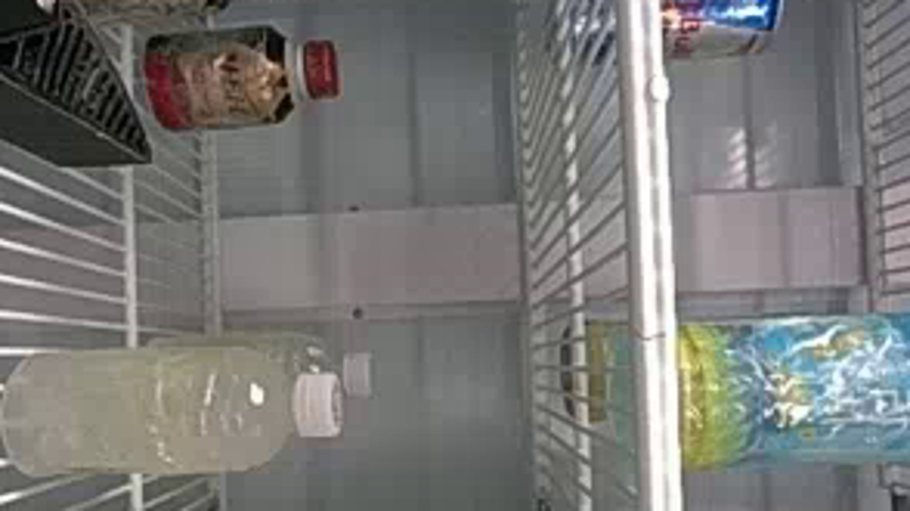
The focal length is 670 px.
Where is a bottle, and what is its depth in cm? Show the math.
Position in the image: (187, 407)
Edges: (1, 412), (338, 406)
Size in pixels = sqrt((338 - 1)^2 + (412 - 406)^2) = 337 px
Actual size ≈ 15.2 cm
Depth = focal length * actual size / size in pixels = 670 * 15.2 / 337 = 30.2 cm
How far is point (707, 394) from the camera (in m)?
0.27
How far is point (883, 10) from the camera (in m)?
0.54
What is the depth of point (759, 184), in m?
0.58
